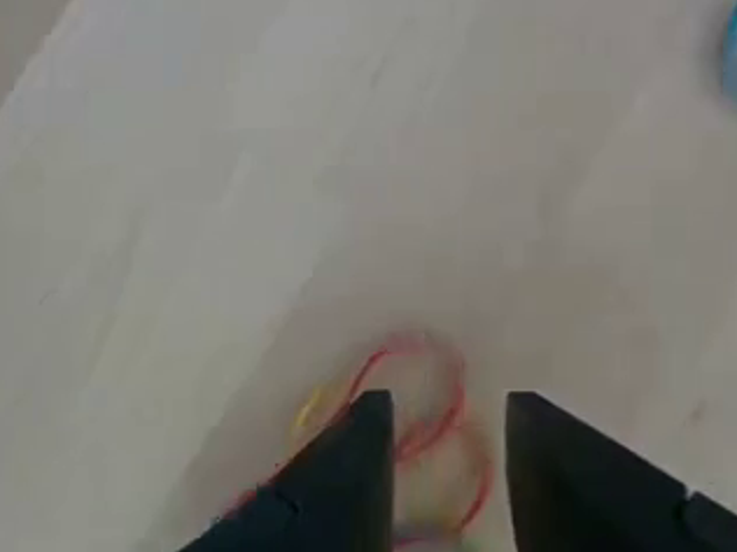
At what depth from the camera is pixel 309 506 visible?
69mm

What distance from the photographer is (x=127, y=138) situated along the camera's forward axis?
0.197m

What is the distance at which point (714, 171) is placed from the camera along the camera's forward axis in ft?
0.675

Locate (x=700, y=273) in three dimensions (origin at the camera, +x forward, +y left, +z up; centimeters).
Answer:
(20.4, -8.9, 0.1)

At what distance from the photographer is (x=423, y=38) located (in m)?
0.203

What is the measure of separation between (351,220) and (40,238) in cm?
8.0

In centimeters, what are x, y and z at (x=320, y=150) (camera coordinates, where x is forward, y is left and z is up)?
(20.0, 1.3, 3.3)

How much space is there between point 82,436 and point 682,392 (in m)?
0.158

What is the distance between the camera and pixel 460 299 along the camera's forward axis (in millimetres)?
199

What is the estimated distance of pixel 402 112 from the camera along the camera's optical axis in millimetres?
201

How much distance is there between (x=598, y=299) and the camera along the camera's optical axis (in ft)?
0.662

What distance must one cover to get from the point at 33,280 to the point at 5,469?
4.9 cm

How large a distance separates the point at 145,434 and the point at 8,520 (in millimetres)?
41

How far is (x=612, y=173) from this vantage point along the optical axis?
204 millimetres

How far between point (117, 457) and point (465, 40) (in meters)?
0.142

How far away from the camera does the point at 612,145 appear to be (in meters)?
0.204

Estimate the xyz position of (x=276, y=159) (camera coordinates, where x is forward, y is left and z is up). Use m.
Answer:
(0.199, 0.024, 0.030)

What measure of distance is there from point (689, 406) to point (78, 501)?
16.2cm
